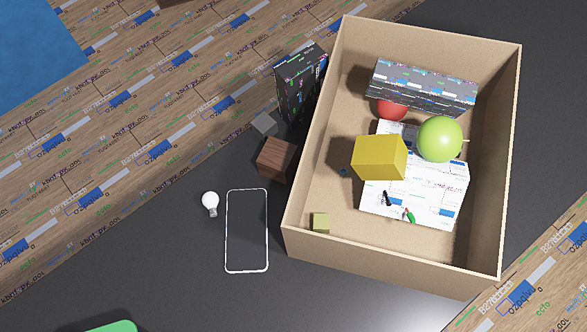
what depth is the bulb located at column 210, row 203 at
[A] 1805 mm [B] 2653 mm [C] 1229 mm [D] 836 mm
D
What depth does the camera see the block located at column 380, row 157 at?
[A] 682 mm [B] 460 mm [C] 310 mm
A
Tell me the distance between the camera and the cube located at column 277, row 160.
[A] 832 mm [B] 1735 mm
A
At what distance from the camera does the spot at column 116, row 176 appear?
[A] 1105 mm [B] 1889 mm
B
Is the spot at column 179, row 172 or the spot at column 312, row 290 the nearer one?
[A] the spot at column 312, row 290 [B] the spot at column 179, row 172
A
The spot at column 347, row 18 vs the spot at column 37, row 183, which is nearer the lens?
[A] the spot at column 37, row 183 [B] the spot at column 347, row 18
B
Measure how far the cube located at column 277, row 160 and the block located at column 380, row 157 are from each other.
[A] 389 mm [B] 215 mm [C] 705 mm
B
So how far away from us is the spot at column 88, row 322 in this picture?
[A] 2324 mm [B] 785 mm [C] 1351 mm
B
